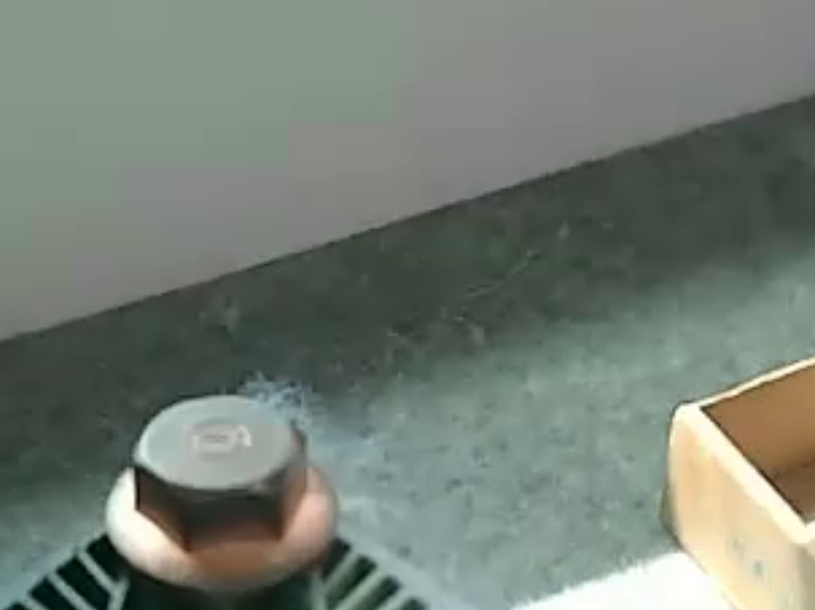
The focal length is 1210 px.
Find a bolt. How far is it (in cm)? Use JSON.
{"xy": [224, 495], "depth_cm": 11.3}
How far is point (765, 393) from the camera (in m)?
0.373
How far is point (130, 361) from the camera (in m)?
0.494
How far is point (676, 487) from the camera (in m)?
0.376
